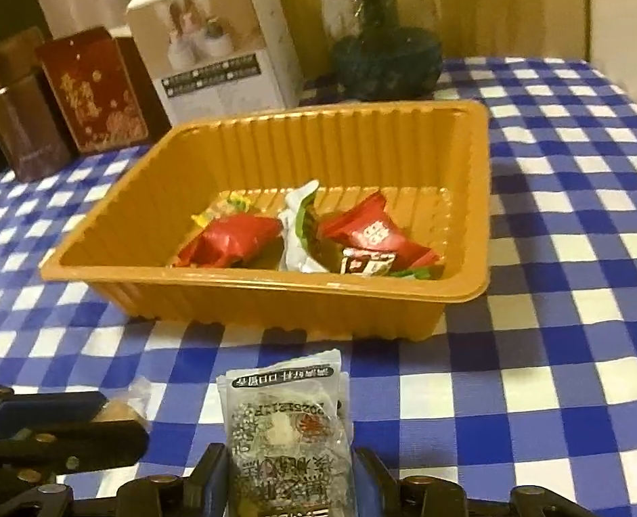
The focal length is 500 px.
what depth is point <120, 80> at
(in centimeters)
Estimated at 54.3 cm.

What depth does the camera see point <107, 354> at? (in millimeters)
Its depth is about 325 mm.

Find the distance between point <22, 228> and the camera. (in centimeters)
50.6 cm, roughly.

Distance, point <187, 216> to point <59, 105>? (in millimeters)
About 301 mm.

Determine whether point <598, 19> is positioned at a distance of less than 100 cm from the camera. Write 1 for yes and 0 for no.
1

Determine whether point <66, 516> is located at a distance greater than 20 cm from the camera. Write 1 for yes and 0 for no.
0

